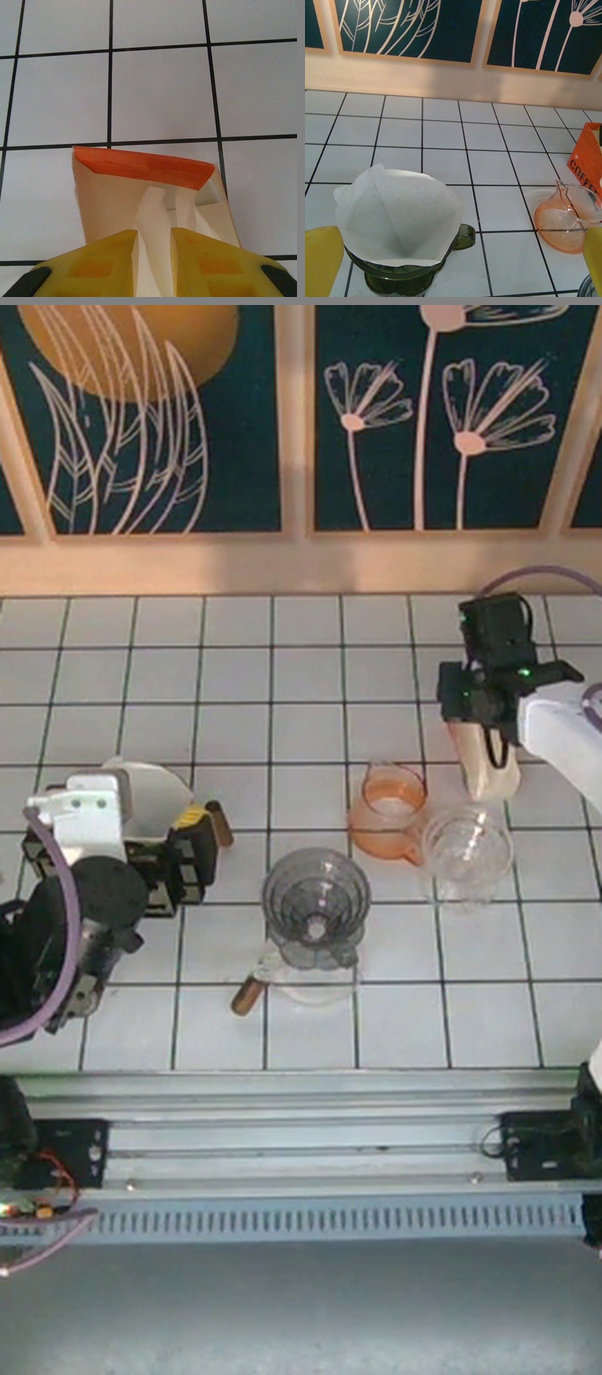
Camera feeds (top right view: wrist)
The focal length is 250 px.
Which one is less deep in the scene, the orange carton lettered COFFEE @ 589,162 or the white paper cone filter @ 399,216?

the white paper cone filter

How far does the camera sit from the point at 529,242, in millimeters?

413 mm

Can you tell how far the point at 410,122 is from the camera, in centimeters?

60.0 cm

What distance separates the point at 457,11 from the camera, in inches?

21.4 in

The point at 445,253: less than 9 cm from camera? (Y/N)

N

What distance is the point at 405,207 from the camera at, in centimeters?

25.1 cm

